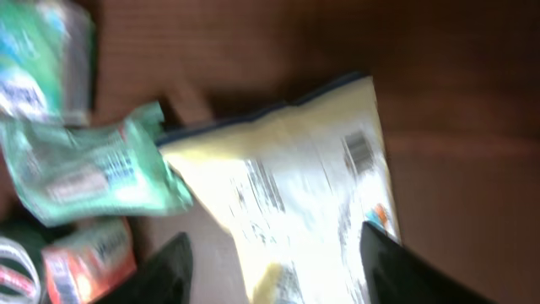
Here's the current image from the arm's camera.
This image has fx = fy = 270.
Need to align with the barcode at (357, 143): what's my horizontal and vertical correction? (in centimeters)
right: 5.0 / up: 1.1
Ignoring left-right and up-down, how far ahead of the fingers along the tool axis is the packet at (89, 260)? (in centimeters)
4.7
Can you see if the packet at (89, 260) is left of the fingertips? Yes or no?
Yes
Along the approach direction, how far is the barcode at (357, 143) past the fingertips? (in centimeters)
7.0
Which vertical way does the arm shift, in its camera's picture, to aim straight at the packet at (89, 260)?
down
